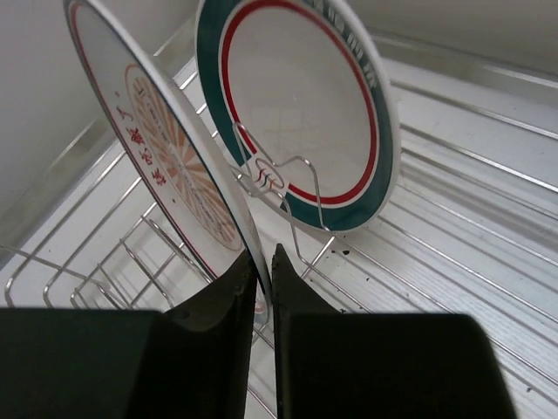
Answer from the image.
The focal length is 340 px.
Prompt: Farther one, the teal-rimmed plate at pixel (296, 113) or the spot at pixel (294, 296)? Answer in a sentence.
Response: The teal-rimmed plate at pixel (296, 113) is farther.

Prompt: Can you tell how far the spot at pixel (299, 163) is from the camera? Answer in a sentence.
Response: It's about 23.1 cm away.

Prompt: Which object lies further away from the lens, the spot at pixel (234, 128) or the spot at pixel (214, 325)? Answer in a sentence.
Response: The spot at pixel (234, 128) is farther.

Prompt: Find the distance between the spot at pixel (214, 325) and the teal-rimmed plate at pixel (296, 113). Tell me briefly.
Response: approx 16.8 cm

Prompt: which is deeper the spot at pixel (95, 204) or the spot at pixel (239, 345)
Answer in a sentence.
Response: That's the spot at pixel (95, 204).

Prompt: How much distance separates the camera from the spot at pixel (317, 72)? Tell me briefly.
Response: Around 17.7 cm.

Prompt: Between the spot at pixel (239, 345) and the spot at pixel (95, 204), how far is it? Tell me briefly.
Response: 37.5 cm

